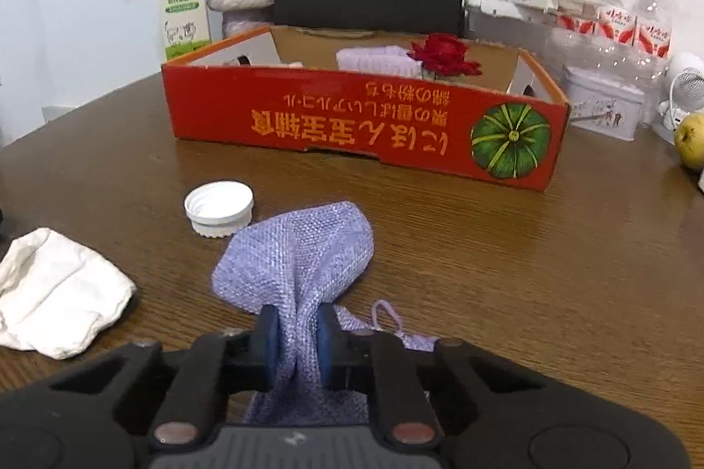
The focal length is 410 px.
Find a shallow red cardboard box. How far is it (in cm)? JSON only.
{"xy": [350, 131], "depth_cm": 29.0}
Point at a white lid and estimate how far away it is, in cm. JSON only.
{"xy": [219, 207], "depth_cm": 22.7}
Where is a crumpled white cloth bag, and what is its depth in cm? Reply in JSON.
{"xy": [51, 294], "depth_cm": 18.2}
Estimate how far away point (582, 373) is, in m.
0.136
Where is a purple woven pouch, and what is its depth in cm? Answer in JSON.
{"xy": [301, 245], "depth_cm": 16.5}
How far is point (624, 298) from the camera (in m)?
0.167
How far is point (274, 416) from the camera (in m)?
0.118
